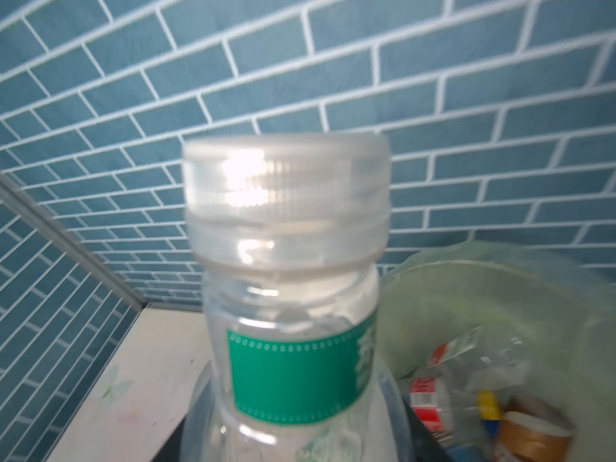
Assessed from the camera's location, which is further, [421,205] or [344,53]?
[421,205]

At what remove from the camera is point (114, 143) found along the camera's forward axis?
41.7 cm

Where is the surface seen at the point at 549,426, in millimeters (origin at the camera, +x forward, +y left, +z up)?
(294, -268, -204)

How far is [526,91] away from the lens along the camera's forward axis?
10.85 inches

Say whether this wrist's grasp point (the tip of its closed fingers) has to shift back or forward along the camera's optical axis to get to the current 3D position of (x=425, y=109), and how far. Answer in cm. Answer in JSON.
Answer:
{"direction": "forward", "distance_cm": 21.0}

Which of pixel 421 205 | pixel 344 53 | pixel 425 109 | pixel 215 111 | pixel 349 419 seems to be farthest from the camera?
pixel 421 205

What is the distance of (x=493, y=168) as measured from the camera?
0.333 metres

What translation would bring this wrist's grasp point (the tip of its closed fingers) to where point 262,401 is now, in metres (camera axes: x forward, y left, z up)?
(-0.026, 0.006, 0.012)

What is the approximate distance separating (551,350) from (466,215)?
174 mm

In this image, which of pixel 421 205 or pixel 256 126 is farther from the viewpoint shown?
pixel 421 205

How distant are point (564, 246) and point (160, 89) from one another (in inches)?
23.48

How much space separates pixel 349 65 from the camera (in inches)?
11.25

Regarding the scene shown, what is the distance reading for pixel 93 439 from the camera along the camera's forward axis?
55.4cm

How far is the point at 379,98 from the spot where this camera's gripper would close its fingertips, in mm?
298

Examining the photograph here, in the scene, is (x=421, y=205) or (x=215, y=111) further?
(x=421, y=205)

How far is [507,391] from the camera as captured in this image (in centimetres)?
32.8

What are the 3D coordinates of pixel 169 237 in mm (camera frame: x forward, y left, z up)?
(571, 313, -16)

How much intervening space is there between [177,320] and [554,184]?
0.847 m

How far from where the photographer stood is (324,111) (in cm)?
32.2

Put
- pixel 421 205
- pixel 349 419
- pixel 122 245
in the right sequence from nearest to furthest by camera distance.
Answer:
pixel 349 419
pixel 421 205
pixel 122 245

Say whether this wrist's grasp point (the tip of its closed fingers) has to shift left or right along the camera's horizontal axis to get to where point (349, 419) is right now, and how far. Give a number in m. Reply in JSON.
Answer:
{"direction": "right", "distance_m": 0.017}

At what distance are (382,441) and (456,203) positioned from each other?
37.4cm

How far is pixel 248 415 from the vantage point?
0.239 ft

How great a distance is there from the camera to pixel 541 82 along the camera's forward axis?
269 millimetres

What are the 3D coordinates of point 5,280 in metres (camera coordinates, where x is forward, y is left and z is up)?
(0.547, 0.683, -0.104)

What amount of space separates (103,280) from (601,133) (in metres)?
1.047

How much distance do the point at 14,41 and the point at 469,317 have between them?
0.701 m
